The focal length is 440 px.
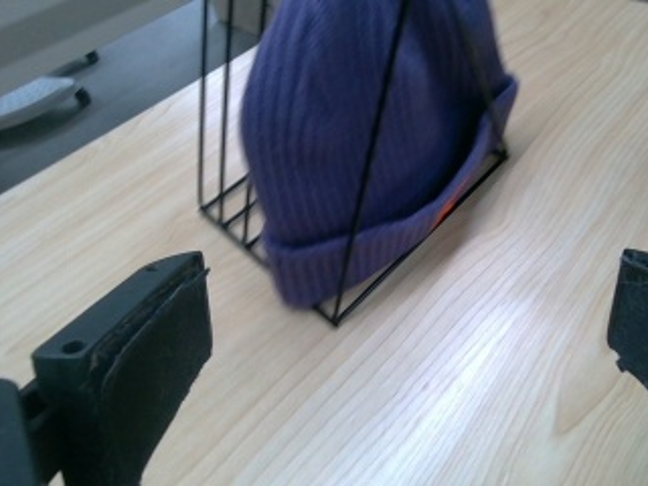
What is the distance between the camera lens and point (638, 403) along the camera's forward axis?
210 mm

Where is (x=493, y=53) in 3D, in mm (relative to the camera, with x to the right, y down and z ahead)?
(104, -117, 262)

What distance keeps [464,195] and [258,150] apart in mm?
173

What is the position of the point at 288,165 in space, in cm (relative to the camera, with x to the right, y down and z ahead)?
(-1.6, -3.7, 21.0)

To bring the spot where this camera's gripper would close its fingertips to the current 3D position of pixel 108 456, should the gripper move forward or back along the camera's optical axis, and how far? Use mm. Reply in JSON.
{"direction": "back", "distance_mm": 48}

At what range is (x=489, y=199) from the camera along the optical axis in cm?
31.1

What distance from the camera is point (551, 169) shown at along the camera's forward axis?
31.7 centimetres

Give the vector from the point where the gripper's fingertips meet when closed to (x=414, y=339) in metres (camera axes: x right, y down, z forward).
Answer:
(0.035, 0.050, 0.145)

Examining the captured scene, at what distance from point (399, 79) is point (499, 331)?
0.151m

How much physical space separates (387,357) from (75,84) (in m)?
1.784

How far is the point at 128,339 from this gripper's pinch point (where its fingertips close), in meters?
0.065

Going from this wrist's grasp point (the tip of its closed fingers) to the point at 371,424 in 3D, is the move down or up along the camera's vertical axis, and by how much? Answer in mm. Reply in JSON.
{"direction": "down", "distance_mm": 89}

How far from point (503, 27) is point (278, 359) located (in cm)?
41.5

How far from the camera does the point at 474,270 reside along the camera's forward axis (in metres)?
0.277

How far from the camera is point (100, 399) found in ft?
0.207

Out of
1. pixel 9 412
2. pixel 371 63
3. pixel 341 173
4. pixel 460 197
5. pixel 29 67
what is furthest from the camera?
pixel 29 67

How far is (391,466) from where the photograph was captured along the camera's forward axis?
8.59 inches

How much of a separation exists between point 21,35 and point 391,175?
127.9cm

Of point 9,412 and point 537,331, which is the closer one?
point 9,412

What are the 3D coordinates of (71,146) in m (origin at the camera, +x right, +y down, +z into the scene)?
(-0.837, -0.322, 1.537)

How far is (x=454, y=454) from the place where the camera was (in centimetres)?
21.5

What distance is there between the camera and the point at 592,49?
39.9 cm

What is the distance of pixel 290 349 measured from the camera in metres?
0.270

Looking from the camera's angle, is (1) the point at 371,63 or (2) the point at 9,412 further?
(1) the point at 371,63

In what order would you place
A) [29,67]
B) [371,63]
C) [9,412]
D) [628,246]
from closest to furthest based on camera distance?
1. [9,412]
2. [371,63]
3. [628,246]
4. [29,67]

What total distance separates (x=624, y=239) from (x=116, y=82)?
1.895 metres

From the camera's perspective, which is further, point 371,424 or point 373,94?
point 371,424
